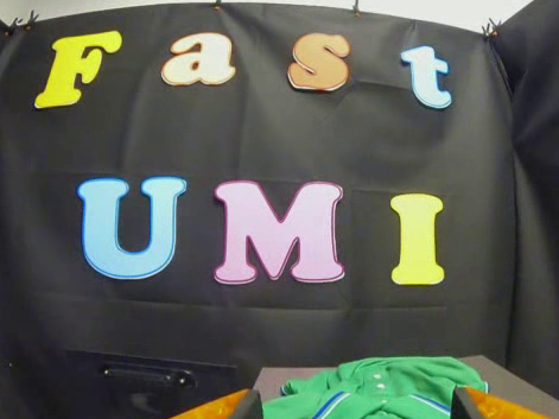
Relative to the camera, the point at <229, 186> sits at a depth of 107 centimetres.
Relative to the camera, the point at <133, 366> sits at a depth of 60 centimetres.
Relative to the camera, the point at <306, 315> sits at a depth of 101 centimetres.
